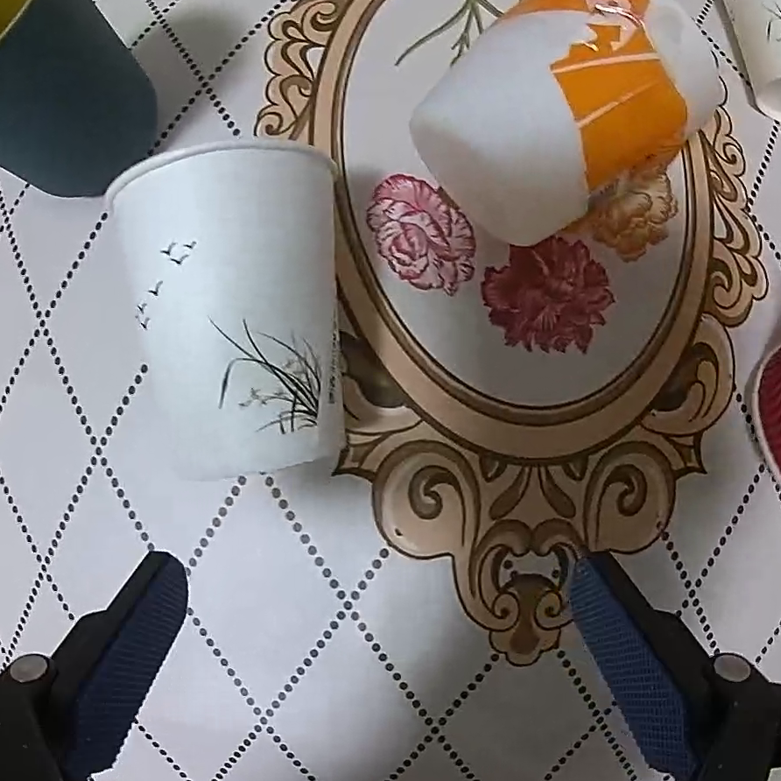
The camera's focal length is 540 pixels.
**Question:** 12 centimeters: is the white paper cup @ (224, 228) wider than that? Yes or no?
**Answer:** No

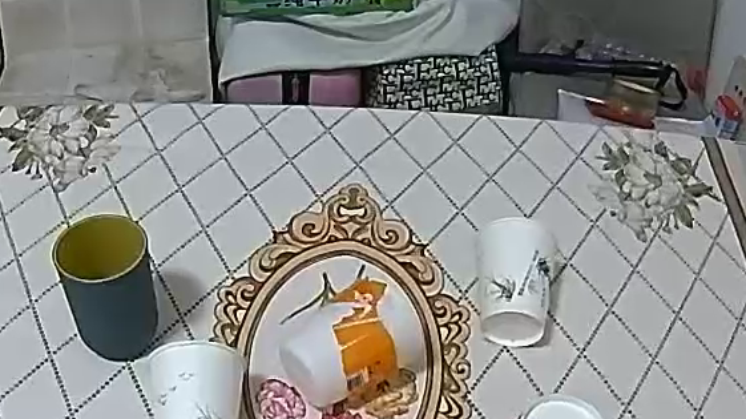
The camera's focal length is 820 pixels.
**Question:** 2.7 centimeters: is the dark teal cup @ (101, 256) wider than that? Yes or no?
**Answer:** Yes

